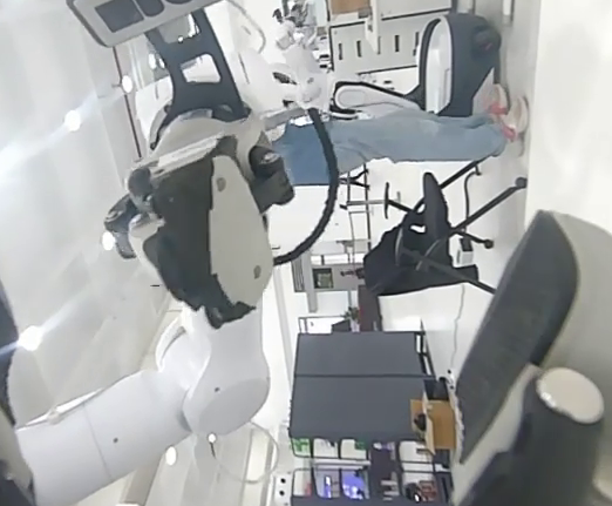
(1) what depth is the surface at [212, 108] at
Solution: 0.30 metres from the camera.
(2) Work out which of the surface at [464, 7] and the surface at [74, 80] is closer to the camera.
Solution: The surface at [464, 7] is closer to the camera.
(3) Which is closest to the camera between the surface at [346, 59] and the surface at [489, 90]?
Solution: The surface at [489, 90] is nearer the lens.
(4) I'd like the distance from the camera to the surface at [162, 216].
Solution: 0.18 metres or so.
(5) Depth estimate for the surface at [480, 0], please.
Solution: The camera is 2.84 metres from the surface at [480, 0].
